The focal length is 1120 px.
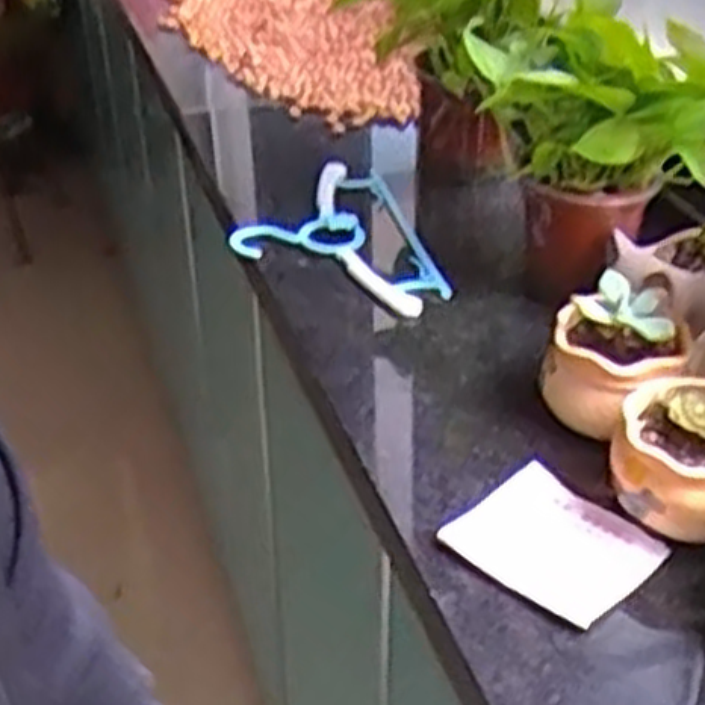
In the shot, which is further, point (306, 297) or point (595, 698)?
point (306, 297)

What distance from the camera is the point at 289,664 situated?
1.42m

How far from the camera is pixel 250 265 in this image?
91.3 cm

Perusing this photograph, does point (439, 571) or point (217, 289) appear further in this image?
point (217, 289)

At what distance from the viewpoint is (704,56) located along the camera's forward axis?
817 millimetres

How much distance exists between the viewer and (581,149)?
0.77 metres

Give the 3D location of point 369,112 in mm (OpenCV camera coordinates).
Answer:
(18, -238, 1136)

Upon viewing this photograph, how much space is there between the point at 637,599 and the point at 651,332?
0.583ft

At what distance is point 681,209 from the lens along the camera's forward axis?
99.1cm

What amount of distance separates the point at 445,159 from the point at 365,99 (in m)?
0.15

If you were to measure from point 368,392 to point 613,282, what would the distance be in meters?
0.18

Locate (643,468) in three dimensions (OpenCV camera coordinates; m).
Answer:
(0.164, 0.065, 0.620)

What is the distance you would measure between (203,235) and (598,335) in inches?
29.75

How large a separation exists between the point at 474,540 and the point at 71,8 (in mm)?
1860

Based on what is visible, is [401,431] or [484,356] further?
[484,356]

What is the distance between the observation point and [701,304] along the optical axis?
2.512ft

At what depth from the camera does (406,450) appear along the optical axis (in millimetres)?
707

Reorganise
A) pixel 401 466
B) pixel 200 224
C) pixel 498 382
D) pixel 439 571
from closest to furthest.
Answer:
pixel 439 571 < pixel 401 466 < pixel 498 382 < pixel 200 224

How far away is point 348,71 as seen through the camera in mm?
1194

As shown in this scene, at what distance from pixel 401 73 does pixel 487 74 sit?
0.40 m

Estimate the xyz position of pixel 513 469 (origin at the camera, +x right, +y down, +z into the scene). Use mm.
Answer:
(100, 73, 691)

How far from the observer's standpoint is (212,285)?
1.40 metres

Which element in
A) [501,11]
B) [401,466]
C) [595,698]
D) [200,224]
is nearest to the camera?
[595,698]
